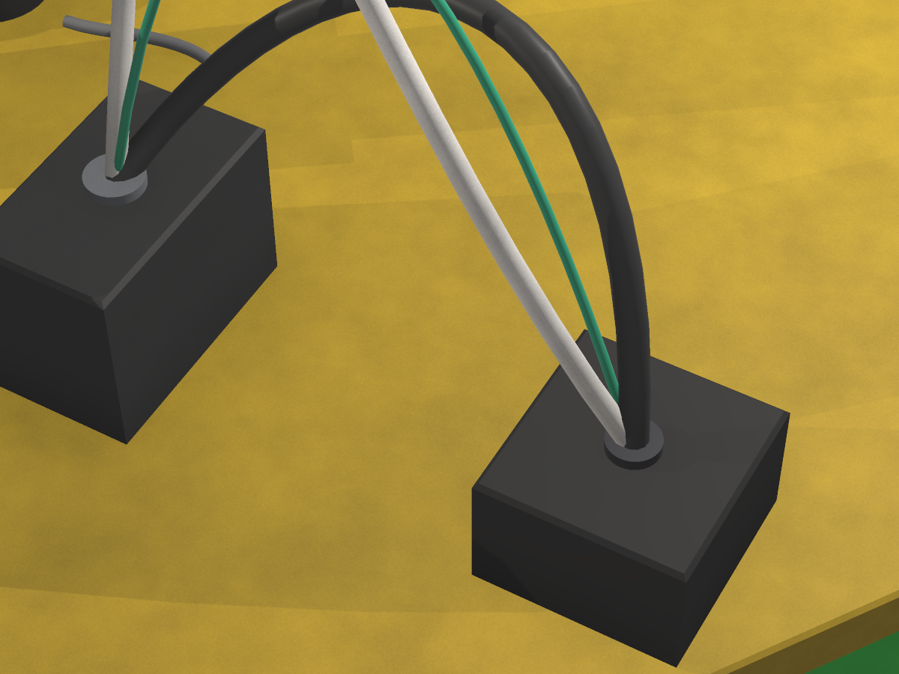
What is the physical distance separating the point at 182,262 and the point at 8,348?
8.3 centimetres

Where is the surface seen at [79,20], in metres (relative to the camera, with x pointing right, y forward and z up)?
(-0.181, 1.158, 0.155)

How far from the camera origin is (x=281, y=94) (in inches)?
44.51

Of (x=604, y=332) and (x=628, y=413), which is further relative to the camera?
(x=604, y=332)

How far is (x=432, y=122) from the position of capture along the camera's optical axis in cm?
81.6

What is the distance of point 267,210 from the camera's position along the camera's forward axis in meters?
1.022

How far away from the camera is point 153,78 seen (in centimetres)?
113.9

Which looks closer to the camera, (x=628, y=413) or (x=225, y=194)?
(x=628, y=413)

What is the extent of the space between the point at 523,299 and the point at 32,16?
0.419 meters

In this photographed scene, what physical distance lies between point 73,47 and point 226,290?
0.204 metres

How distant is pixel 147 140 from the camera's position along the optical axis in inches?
37.63

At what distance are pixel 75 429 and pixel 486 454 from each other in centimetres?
17.3

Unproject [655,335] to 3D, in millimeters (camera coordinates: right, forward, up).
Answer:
(90, 1026, 1)

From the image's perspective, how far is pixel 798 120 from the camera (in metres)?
1.116

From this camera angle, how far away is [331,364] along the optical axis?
101.6 cm

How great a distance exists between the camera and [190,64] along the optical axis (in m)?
1.145

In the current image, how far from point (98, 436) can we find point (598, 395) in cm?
23.1

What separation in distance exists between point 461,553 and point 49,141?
30.8 cm

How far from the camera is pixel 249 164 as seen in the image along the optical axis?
990mm

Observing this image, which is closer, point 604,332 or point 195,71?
point 195,71

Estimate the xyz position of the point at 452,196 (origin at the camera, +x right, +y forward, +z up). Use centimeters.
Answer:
(0.1, 108.4, 6.4)
